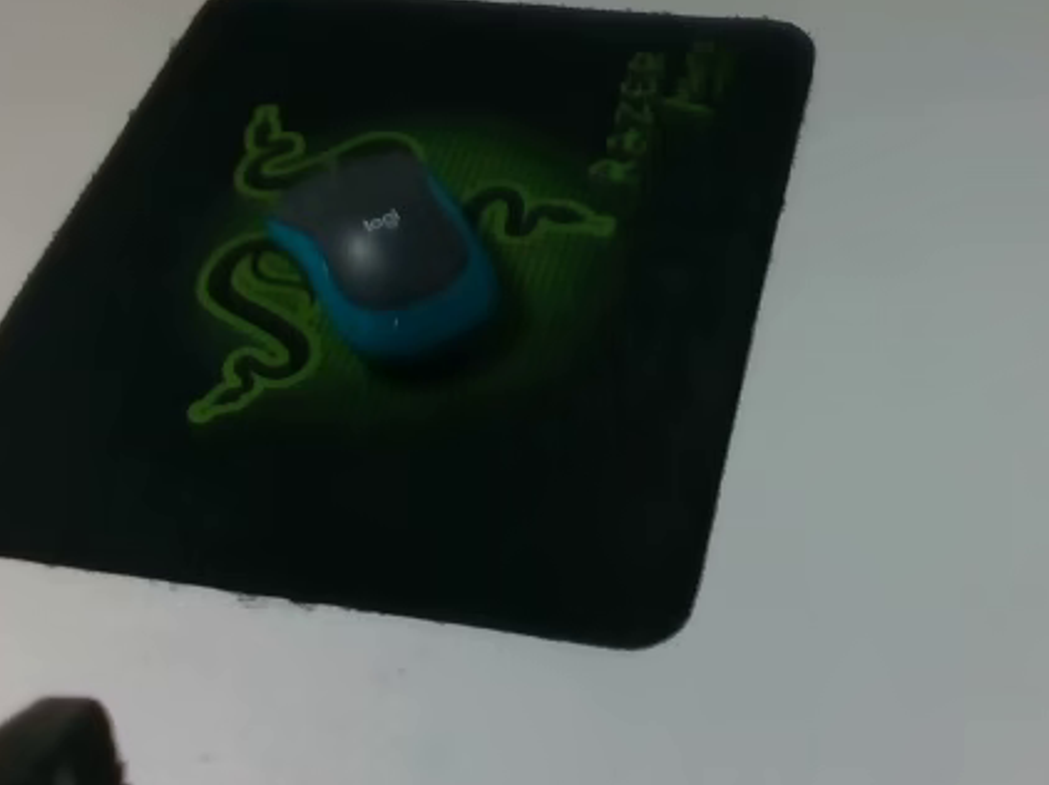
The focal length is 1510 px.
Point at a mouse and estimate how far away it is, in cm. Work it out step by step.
Position in the image: (389, 249)
Opposite edges: (329, 170), (452, 345)
Size in pixels = √((452 - 329)² + (345 - 170)²) = 214 px
True size ≈ 7.1 cm
Depth = focal length × true size / size in pixels = 1510 × 7.1 / 214 = 50.1 cm
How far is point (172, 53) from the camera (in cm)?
59.3
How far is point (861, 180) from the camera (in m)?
0.521
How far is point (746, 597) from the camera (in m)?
0.422
